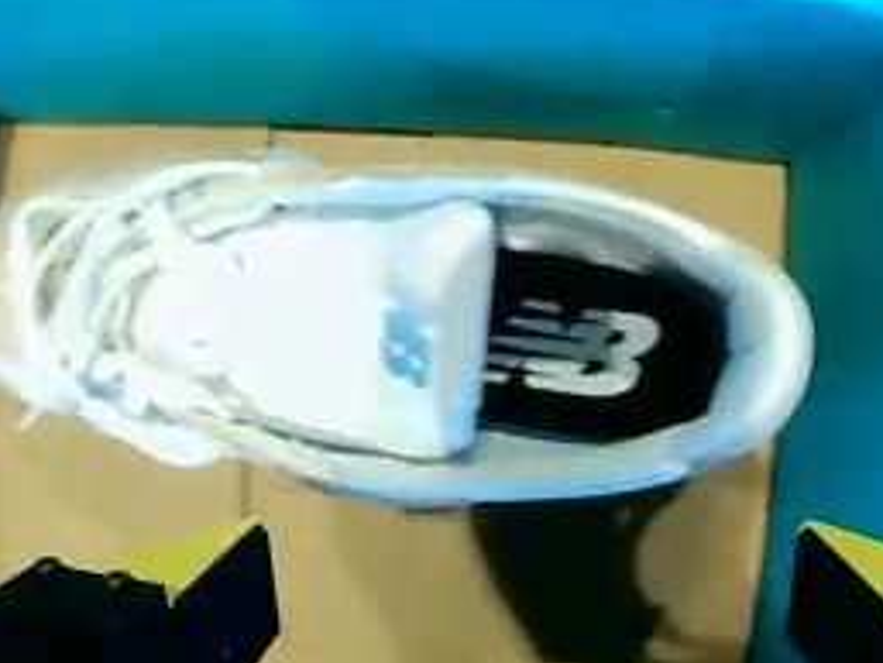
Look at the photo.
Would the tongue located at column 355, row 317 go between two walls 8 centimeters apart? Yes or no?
Yes
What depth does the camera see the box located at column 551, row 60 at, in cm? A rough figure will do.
21 centimeters
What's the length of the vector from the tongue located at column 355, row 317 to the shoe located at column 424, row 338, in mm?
20 millimeters
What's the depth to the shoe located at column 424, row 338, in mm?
168 millimeters
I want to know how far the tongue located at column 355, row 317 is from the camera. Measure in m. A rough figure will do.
0.17 meters
